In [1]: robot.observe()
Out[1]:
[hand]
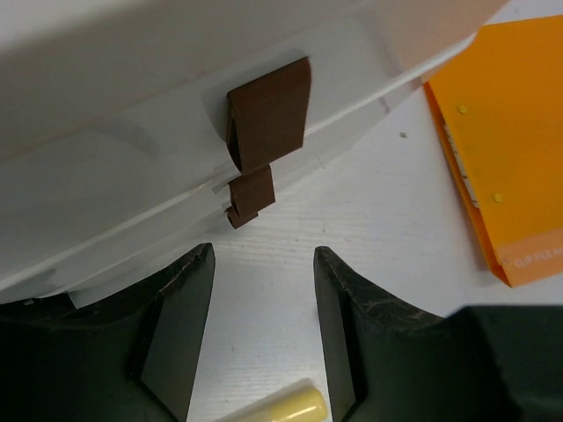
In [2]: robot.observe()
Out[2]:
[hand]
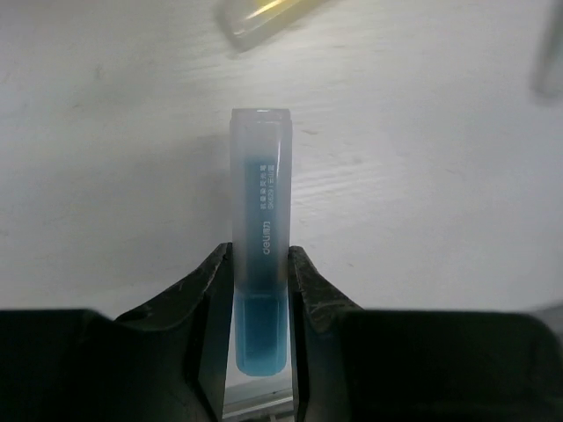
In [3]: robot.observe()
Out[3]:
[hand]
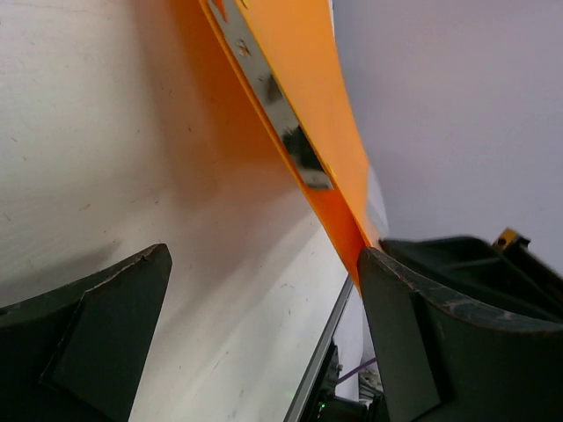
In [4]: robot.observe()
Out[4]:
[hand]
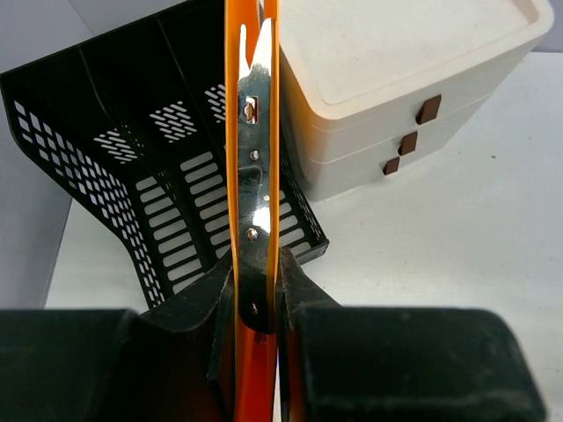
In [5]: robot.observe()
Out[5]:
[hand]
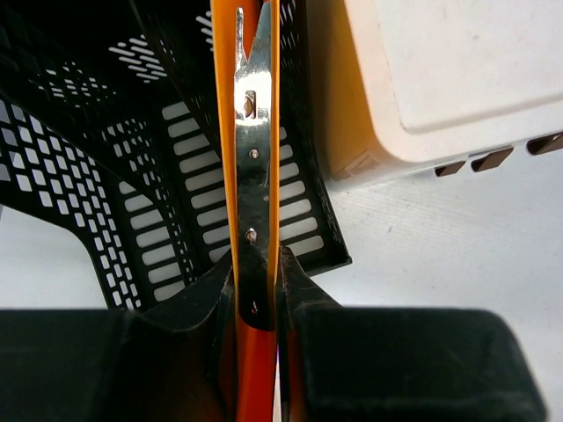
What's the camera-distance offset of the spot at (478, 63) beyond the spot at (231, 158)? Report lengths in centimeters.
around 8 cm
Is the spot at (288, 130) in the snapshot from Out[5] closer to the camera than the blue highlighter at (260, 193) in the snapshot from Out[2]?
no
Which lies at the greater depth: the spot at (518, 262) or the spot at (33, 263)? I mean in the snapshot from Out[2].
the spot at (518, 262)
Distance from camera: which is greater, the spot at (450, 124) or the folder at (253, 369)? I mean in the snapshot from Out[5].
the spot at (450, 124)
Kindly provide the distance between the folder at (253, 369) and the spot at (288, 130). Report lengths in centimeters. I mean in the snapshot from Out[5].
around 36 cm
